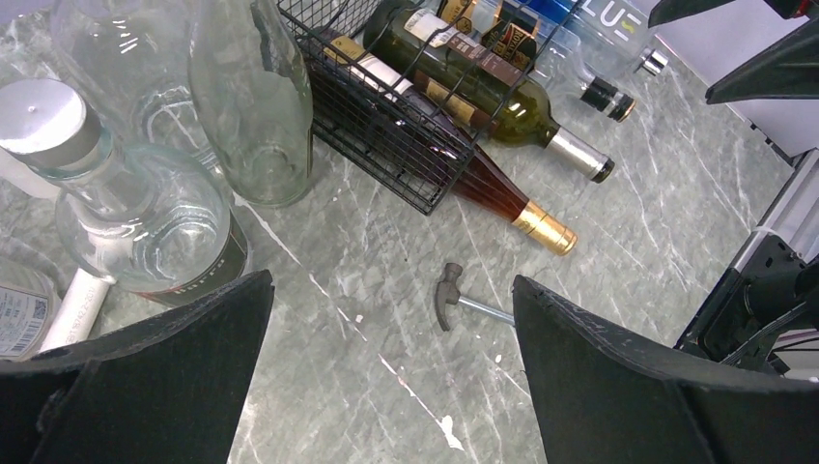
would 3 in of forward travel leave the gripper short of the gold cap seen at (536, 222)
yes
